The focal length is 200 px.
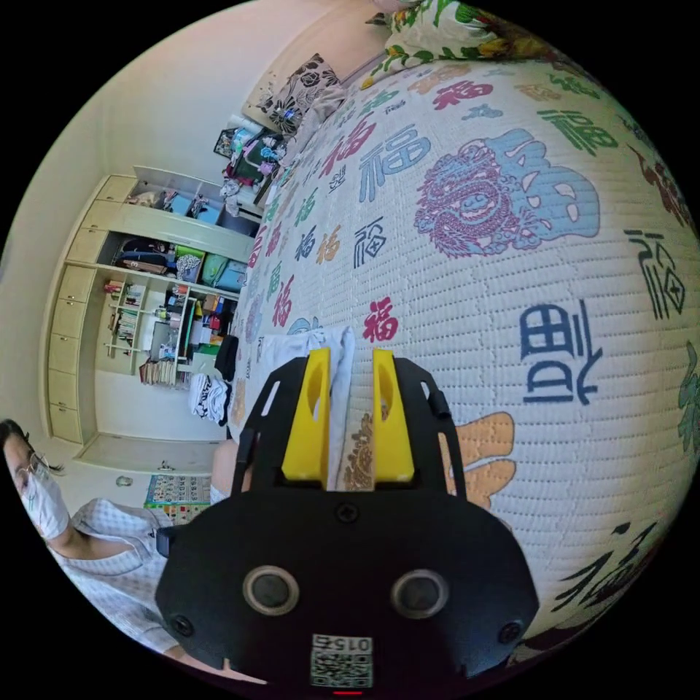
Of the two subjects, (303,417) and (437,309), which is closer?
(303,417)

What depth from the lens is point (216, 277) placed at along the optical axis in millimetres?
1881

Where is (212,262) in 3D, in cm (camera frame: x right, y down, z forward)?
(-152.3, -101.4, 182.1)

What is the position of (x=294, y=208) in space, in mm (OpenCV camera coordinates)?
(-156, -405, 469)

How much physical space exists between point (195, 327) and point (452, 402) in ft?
8.37

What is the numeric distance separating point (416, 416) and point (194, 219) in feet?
9.04

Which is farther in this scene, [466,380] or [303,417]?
[466,380]

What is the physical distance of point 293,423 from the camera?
74 millimetres

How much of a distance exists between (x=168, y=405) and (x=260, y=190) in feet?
7.88

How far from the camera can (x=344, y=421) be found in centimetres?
21.3

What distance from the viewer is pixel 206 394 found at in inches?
26.54

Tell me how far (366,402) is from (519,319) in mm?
146

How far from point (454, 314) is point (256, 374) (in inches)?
17.83

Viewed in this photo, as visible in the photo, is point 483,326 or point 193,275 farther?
point 193,275

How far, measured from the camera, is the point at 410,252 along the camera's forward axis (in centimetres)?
17.2

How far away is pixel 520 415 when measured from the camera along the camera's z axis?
0.315ft

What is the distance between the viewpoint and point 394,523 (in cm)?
4.2

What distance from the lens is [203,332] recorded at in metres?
1.97

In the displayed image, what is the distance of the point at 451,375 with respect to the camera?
135 mm

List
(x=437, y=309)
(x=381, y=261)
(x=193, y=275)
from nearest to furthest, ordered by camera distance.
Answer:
1. (x=437, y=309)
2. (x=381, y=261)
3. (x=193, y=275)

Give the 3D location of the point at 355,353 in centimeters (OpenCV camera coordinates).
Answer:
(0.5, -0.2, 21.3)

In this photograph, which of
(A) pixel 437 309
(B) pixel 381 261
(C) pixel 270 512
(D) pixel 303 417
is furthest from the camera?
(B) pixel 381 261

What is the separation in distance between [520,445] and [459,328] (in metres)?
0.09
